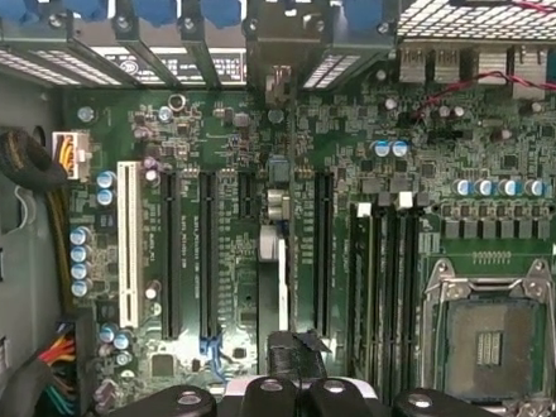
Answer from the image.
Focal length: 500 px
What distance separates the surface at (338, 372) from the surface at (86, 334) (m)?
0.136 metres

What's the depth to the surface at (86, 334) (m)?
0.256 metres

Estimate how far from the lens the surface at (121, 344) is. Measure in m.
0.265 metres

